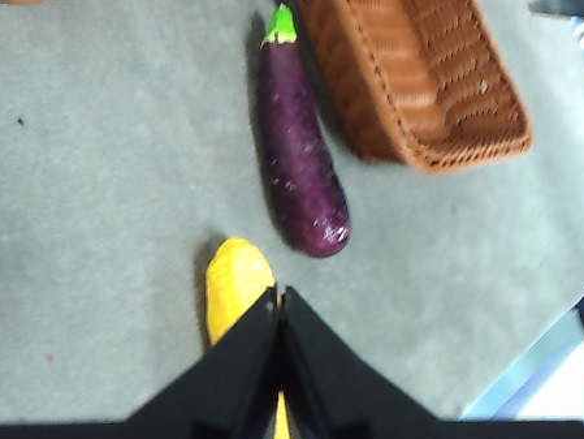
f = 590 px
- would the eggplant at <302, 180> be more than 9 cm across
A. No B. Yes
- A
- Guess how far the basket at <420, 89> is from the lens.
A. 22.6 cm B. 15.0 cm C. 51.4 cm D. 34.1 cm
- C
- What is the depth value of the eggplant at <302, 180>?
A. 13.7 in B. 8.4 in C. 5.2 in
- A
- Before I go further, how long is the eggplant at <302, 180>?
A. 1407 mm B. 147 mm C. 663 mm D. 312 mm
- B
